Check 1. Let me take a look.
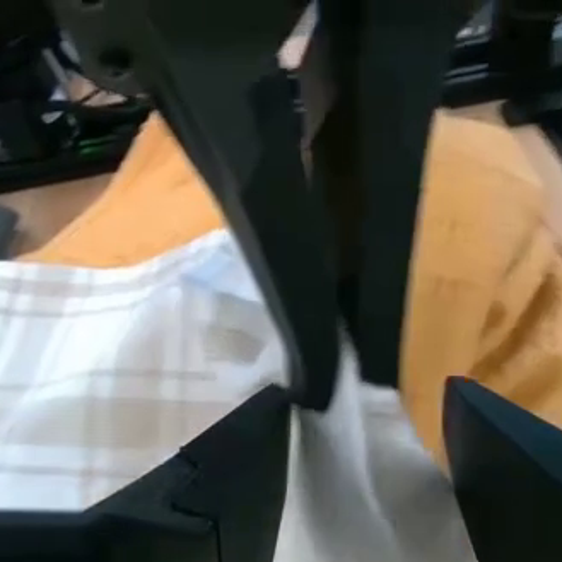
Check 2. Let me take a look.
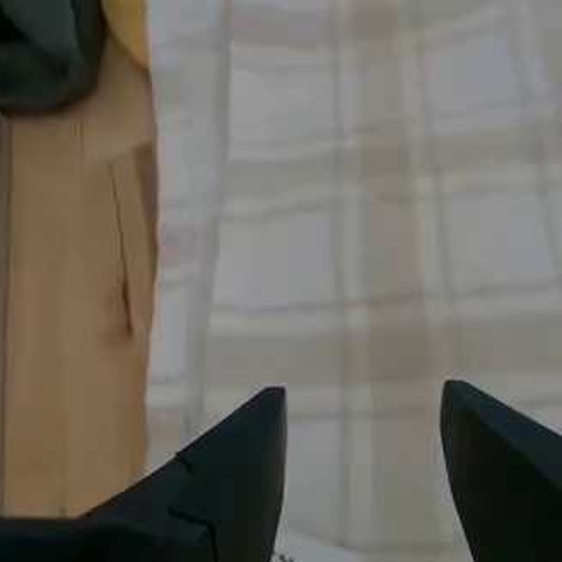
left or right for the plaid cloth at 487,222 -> right
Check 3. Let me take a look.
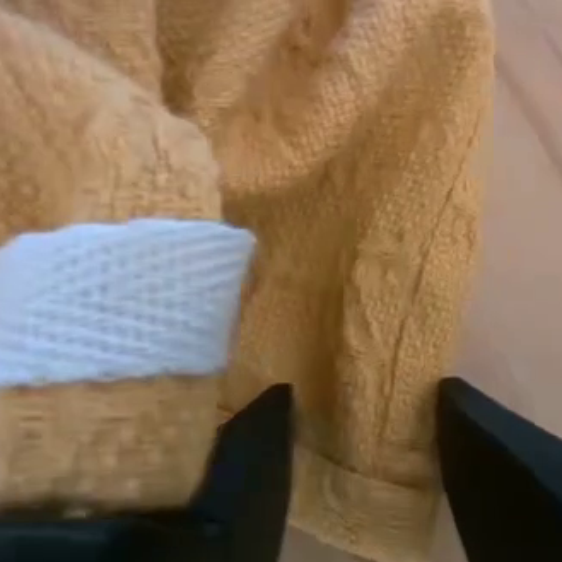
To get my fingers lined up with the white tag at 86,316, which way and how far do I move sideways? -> 3.3 cm left
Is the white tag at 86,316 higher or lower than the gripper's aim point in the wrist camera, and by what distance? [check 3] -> 3.6 cm up
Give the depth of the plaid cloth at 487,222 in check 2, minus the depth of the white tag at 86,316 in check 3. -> 14.0 cm
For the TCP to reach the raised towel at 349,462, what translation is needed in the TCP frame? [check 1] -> 0.4 cm left, 0.5 cm down, 1.0 cm back
